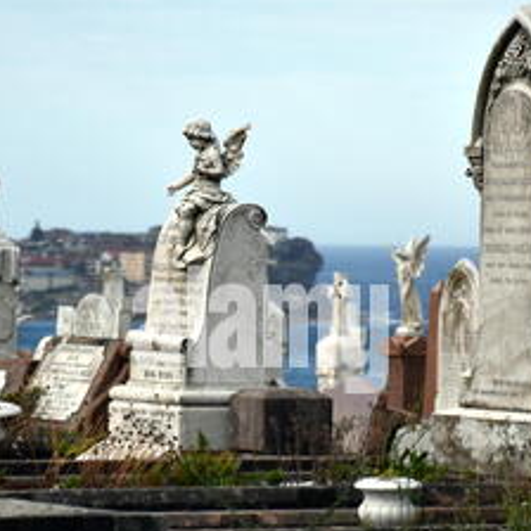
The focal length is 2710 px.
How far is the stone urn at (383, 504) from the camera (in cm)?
1343.8
